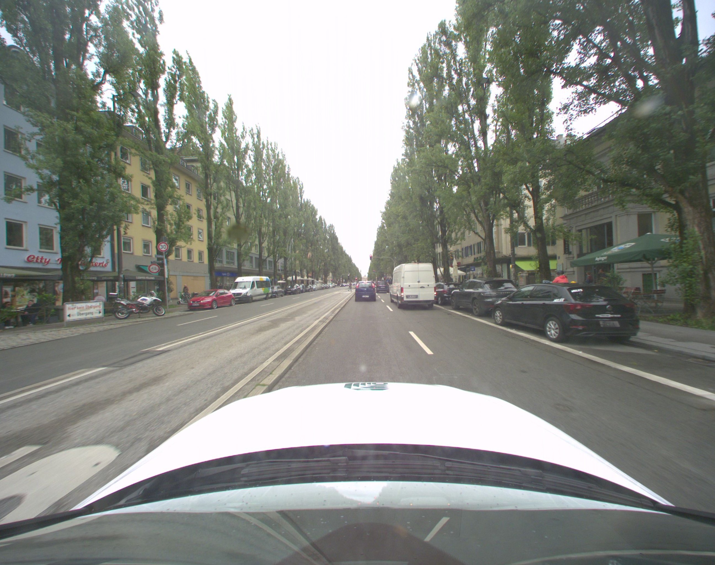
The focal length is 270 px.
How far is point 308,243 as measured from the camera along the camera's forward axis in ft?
236

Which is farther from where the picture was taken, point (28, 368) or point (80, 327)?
point (80, 327)

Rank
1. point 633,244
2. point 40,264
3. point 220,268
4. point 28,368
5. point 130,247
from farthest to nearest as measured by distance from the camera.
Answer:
1. point 220,268
2. point 130,247
3. point 40,264
4. point 633,244
5. point 28,368

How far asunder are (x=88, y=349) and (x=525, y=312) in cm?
1210

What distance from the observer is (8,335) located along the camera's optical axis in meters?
10.0

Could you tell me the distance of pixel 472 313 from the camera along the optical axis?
12.3m

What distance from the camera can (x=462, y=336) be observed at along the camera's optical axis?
286 inches

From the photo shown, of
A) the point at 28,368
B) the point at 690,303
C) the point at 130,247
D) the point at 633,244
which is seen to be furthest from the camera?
the point at 130,247

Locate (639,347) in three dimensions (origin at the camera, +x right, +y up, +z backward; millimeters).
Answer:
(6052, -1438, -5845)

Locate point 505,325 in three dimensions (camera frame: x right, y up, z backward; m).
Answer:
(4.76, -1.47, -8.92)

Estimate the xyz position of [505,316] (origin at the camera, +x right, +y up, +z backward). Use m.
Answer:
(4.69, -1.15, -8.78)

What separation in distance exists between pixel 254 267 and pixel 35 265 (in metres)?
34.8

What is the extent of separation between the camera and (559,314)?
6347mm

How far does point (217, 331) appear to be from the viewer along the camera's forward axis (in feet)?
27.4

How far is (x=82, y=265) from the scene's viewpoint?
49.9 feet

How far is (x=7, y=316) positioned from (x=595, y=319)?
21.1 metres

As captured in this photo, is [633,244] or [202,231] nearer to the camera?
[633,244]

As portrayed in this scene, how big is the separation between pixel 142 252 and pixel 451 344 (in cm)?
3221

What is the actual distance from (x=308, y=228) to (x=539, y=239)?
201 ft

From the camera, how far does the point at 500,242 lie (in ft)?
105

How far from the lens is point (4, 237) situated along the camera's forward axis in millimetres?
16605

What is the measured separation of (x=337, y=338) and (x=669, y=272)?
10.3m

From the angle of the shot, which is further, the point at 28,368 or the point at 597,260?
the point at 597,260
